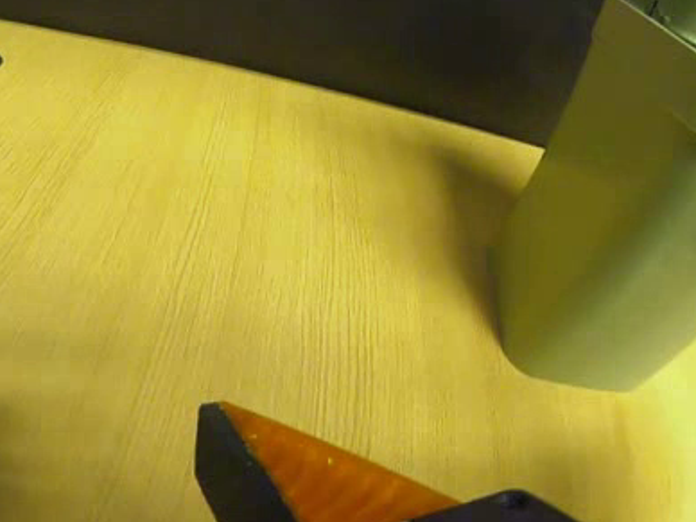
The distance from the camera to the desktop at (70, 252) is 15.7 in.
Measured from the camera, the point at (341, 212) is 22.0 in away.
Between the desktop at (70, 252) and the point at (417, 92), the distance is 19.7 in.
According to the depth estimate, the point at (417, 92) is 28.5 in from the camera.
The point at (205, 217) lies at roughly 19.2 in from the camera.
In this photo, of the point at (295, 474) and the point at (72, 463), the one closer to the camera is the point at (295, 474).
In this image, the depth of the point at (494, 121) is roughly 29.9 in.
